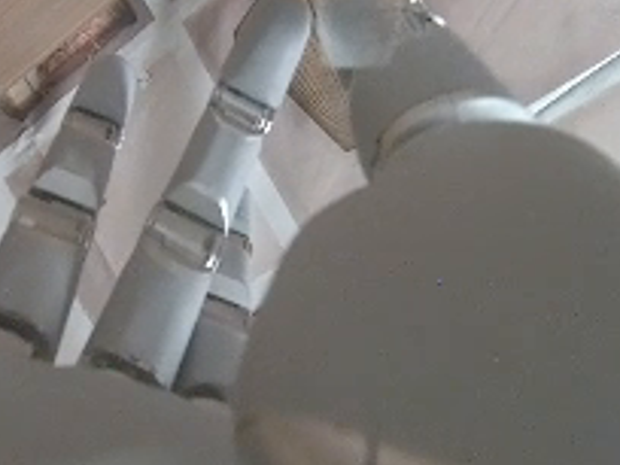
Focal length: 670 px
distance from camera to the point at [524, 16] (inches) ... 18.9
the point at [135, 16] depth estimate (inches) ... 19.5
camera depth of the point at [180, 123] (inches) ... 19.9
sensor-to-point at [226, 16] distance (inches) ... 19.1
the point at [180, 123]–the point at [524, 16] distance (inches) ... 9.7
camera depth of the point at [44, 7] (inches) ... 15.3
